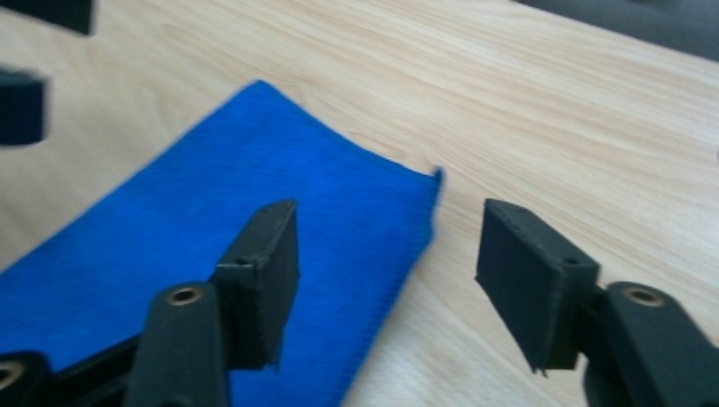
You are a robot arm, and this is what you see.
1. Work out how far the surface at (504, 126) is from the camera's viewpoint. Answer in millimeters.
213 mm
2. Farther one, the surface at (83, 82) or the surface at (134, 185)?
the surface at (83, 82)
3. Estimate how far from the lens the surface at (323, 180) is. Answer in millimeters.
188 mm
4. Estimate the true distance between the surface at (83, 82) and the surface at (323, 180). Answer in millimeters.
196 mm
5. Depth of the surface at (699, 41) minus depth of the surface at (267, 29)? Answer in millimeters.
893 mm
